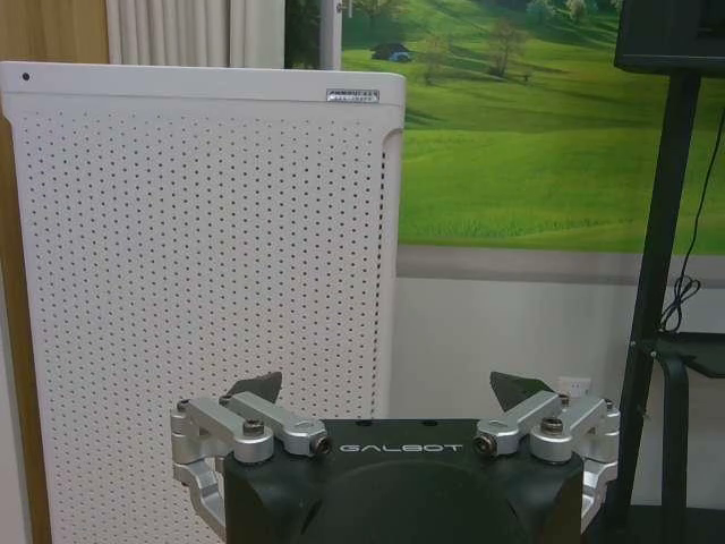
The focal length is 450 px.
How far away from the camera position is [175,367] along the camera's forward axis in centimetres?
67.4

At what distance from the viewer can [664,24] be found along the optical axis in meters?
0.80

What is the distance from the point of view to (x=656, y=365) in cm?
117.5

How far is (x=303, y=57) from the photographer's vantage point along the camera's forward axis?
108.0 centimetres

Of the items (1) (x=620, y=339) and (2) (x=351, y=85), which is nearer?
(2) (x=351, y=85)

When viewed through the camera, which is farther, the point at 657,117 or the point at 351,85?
the point at 657,117

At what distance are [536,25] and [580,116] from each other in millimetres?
238

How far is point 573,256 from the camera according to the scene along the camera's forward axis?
3.747ft

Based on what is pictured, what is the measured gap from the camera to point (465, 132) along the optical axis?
109.7 cm

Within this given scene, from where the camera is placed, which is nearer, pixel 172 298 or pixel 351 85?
pixel 351 85

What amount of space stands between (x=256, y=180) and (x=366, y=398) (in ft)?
1.16

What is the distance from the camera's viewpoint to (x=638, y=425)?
1068 millimetres

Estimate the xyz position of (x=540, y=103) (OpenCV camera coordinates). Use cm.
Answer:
(42.8, -42.7, 107.6)

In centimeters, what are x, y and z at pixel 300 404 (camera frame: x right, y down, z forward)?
(-9.7, 18.8, 67.6)

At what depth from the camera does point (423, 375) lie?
1.22 metres

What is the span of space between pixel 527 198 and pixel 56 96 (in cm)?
97.9

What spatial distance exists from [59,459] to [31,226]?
0.37 meters
